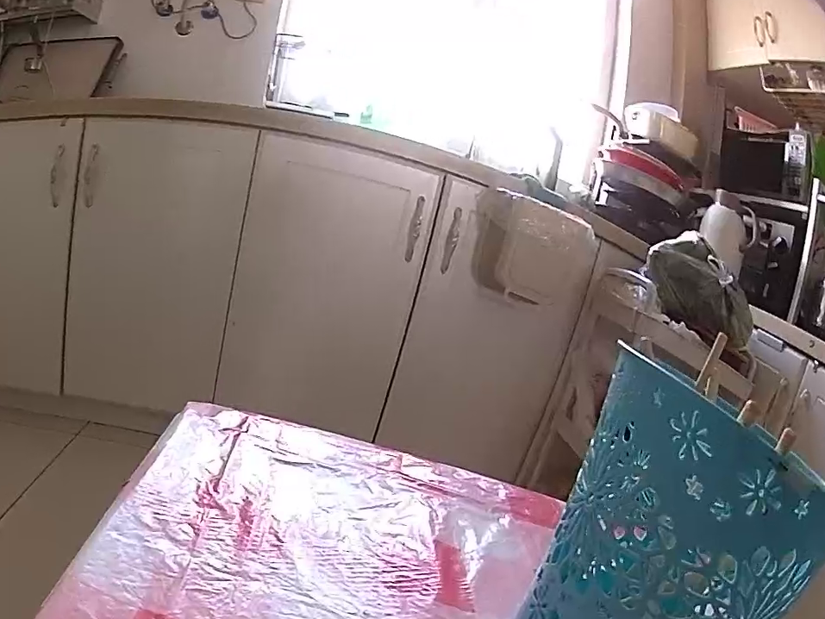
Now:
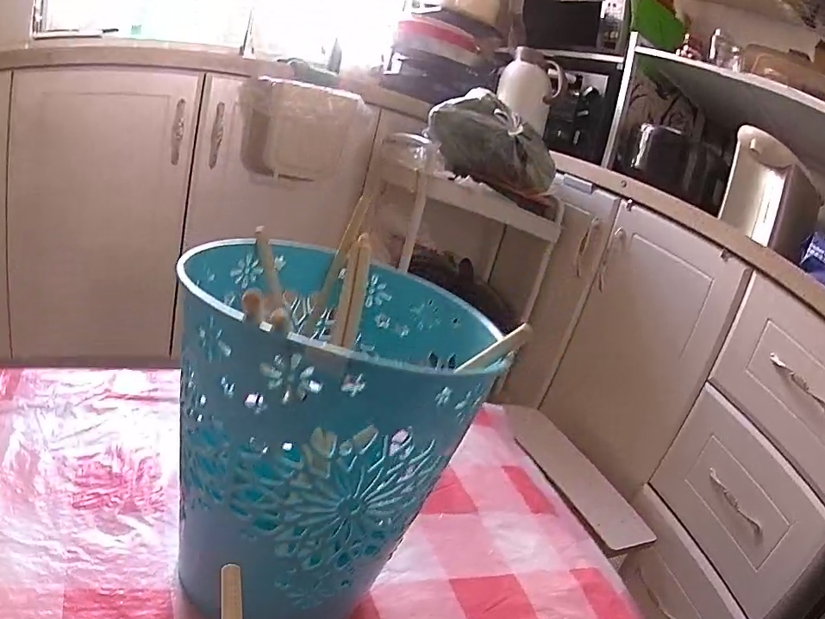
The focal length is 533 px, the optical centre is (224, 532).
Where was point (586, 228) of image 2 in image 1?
[775, 388]
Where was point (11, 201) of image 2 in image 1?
[241, 262]
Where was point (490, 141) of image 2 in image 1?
[702, 288]
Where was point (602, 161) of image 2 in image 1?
[787, 316]
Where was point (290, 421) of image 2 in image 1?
[741, 534]
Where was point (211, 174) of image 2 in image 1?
[441, 279]
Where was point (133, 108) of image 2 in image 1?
[374, 195]
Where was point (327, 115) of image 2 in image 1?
[560, 238]
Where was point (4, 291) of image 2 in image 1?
[217, 352]
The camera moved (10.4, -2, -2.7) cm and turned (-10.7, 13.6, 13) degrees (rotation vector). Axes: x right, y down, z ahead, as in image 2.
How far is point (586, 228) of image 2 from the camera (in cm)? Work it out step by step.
Same point in image 1: (775, 388)
Lens distortion: too large to triangulate
Depth: about 75.0 cm
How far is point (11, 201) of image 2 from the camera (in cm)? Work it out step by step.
Same point in image 1: (241, 262)
Lens distortion: too large to triangulate
Depth: about 85.6 cm
